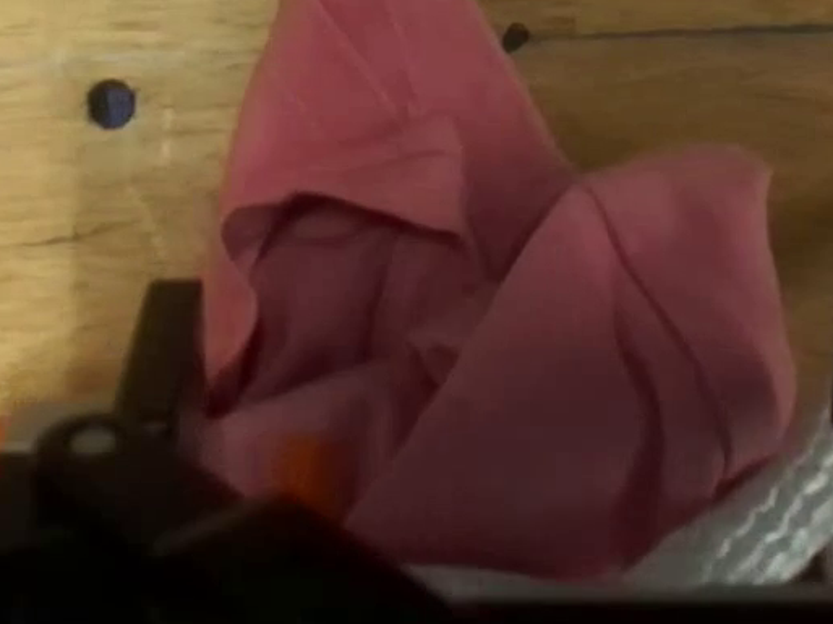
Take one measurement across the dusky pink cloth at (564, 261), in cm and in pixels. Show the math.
Real size ≈ 9.5 cm
Opposite edges: (227, 153), (784, 332)
Size in pixels = √((784 − 227)² + (332 − 153)²) = 585 px
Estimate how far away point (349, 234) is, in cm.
20.3
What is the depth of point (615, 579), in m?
0.171
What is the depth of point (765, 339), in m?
0.177
